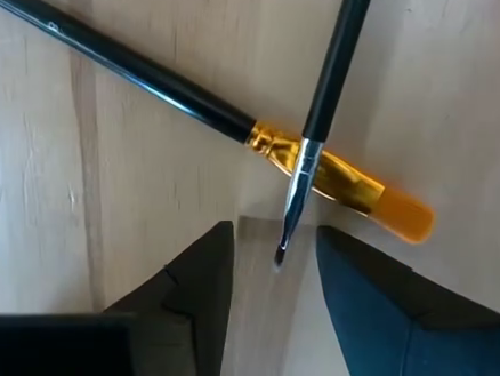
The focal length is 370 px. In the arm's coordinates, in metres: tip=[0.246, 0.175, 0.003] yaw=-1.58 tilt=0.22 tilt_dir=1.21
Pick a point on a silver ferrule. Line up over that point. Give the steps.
Silver ferrule: at (301, 181)
Where the gripper would land: (277, 238)
Error right in the picture ≈ 0.007 m
Error up in the picture ≈ 0.020 m
Picture right, in the arm's axes = (cos(yaw), sin(yaw)) = (cos(-1.58), sin(-1.58)) = (-0.009, -1.000)
Picture up, in the arm's axes = (-sin(yaw), cos(yaw)) = (1.000, -0.009)
Move = error right × picture right + error up × picture up = 0.007 × (-0.009, -1.000) + 0.020 × (1.000, -0.009) = (0.020, -0.007) m
New position = tip + move = (0.246, 0.175) + (0.020, -0.007) = (0.266, 0.168) m
Length of the move = √(0.020² + (-0.007)²) = 0.021 m
Lined up before the move (within 0.02 m)? 0.021 ≥ 0.02, so no
